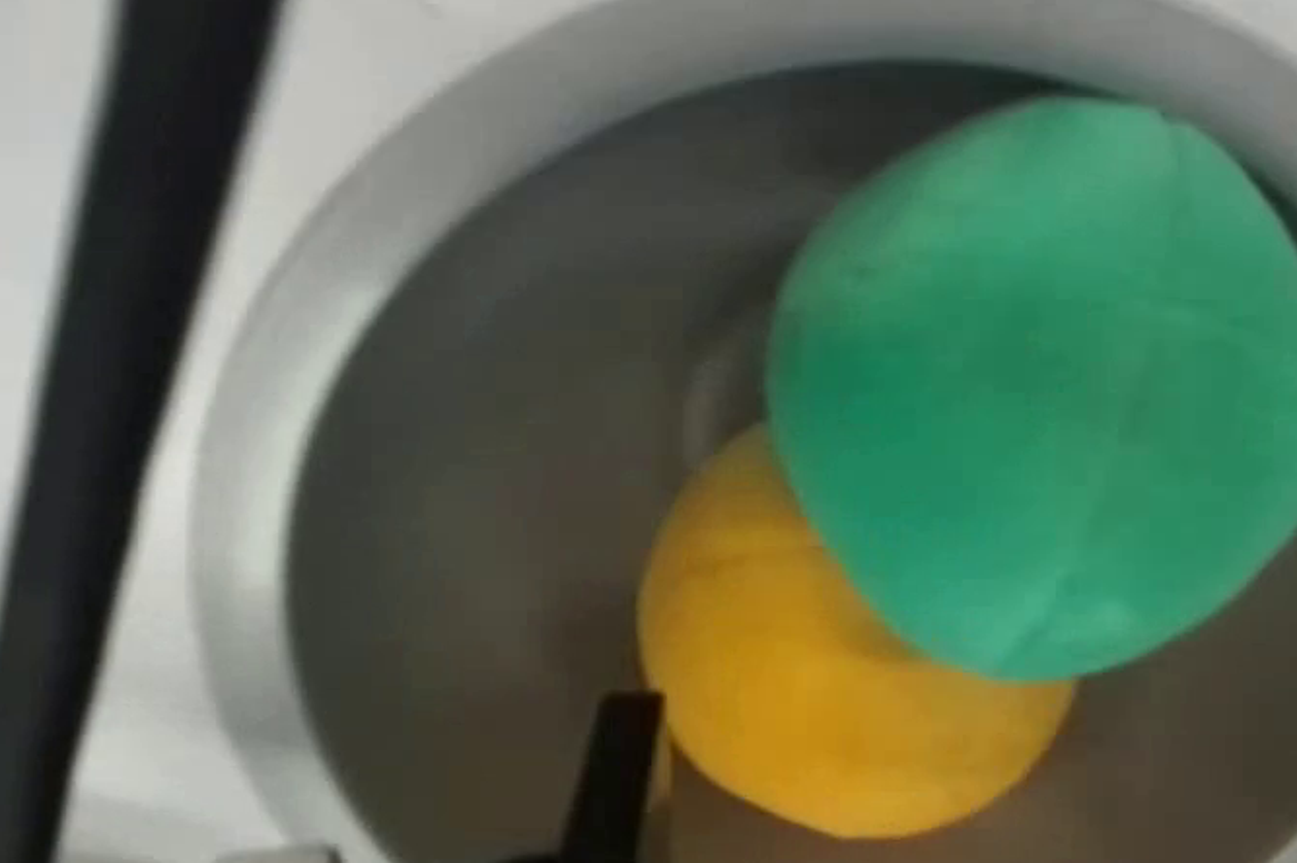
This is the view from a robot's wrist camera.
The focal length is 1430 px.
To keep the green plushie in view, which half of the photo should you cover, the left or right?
left
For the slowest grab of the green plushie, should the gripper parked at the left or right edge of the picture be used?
left
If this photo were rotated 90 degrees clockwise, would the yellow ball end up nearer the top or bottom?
bottom
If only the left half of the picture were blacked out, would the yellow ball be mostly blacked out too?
no
